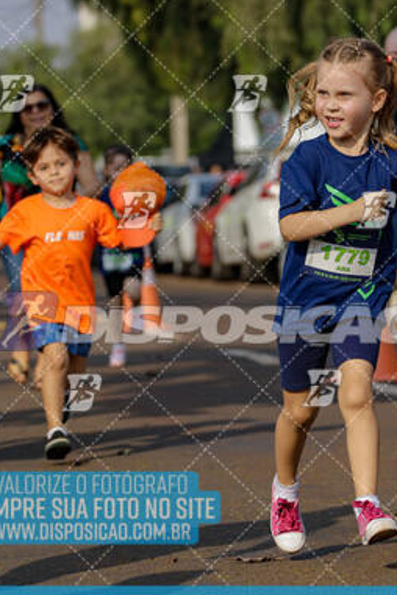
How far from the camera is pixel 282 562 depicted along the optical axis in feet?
19.4

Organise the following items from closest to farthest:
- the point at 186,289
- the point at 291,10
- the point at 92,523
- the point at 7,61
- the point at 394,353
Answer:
the point at 92,523 < the point at 394,353 < the point at 186,289 < the point at 291,10 < the point at 7,61

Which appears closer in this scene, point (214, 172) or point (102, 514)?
point (102, 514)

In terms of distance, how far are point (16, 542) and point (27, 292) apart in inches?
94.0

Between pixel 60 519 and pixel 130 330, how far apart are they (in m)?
8.65

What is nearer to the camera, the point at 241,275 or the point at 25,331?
the point at 25,331

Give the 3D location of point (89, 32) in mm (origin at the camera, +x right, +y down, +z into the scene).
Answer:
(-4482, -10955, 76507)

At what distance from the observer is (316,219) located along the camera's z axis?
5859 millimetres

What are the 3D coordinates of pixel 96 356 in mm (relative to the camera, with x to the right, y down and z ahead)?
(-743, 431, 13549)

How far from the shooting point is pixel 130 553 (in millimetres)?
6173

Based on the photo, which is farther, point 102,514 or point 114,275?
point 114,275

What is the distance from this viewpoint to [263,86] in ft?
36.6

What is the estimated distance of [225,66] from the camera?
1238 inches

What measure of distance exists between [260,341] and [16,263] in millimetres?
4722

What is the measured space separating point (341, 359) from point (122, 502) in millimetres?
1311

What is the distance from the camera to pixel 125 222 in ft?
30.5

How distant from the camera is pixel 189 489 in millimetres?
7241

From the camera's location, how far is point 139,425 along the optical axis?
9433mm

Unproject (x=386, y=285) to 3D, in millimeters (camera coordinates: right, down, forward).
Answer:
(627, -41, 6180)

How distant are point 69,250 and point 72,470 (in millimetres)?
1141

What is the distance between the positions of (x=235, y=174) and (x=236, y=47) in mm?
5989

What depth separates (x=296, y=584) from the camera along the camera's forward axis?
553 cm

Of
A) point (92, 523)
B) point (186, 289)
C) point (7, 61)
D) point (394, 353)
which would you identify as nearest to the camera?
point (92, 523)
